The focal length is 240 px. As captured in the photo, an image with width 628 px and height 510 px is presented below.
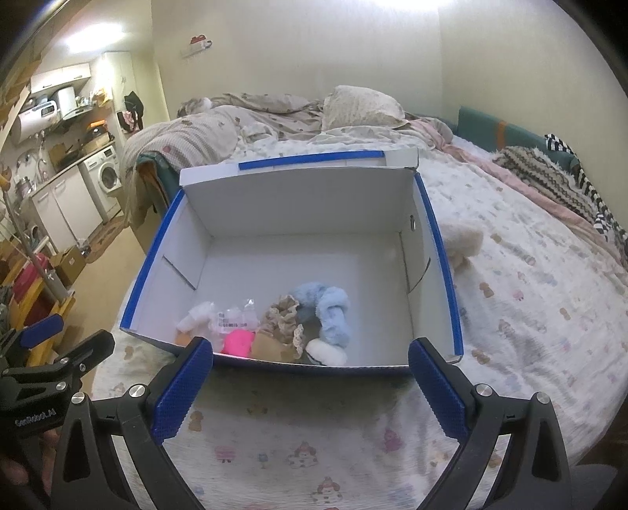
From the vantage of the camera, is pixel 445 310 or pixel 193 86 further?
pixel 193 86

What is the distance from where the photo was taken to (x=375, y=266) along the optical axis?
0.338m

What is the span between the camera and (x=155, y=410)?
5.6cm

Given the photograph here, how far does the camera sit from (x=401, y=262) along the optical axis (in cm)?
33.5

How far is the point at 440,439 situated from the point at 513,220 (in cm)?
55.4

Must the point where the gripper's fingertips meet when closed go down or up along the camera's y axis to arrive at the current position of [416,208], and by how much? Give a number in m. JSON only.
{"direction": "up", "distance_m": 0.119}

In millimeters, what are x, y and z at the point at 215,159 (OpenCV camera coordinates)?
(-337, -391, 727)

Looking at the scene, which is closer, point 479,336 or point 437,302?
point 437,302

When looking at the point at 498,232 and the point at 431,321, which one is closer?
the point at 431,321

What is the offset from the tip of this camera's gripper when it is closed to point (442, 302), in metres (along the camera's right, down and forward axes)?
(0.117, -0.009, 0.065)

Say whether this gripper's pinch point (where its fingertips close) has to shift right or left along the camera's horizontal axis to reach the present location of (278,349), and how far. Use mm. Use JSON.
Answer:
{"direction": "left", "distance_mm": 38}

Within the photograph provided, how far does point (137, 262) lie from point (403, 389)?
1.697 meters

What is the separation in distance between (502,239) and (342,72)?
5.080 feet

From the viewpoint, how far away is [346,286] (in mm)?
328

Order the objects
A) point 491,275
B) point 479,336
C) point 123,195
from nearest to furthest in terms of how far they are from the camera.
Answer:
1. point 479,336
2. point 491,275
3. point 123,195

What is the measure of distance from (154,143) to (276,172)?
0.485 meters

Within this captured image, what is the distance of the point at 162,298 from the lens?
0.900ft

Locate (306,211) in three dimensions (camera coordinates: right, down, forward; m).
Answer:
(-0.008, -0.089, 0.346)

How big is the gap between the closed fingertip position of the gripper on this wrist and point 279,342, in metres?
0.139

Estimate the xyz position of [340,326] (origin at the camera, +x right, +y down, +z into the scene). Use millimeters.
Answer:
(28, 55, 240)

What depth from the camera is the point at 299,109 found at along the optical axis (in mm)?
1288

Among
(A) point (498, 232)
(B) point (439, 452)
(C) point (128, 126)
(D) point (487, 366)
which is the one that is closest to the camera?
(B) point (439, 452)

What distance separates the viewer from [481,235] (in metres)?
0.303

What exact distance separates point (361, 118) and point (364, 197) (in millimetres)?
950

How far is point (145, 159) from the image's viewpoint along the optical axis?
0.466m

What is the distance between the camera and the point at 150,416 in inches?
2.14

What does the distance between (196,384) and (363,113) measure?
4.125 feet
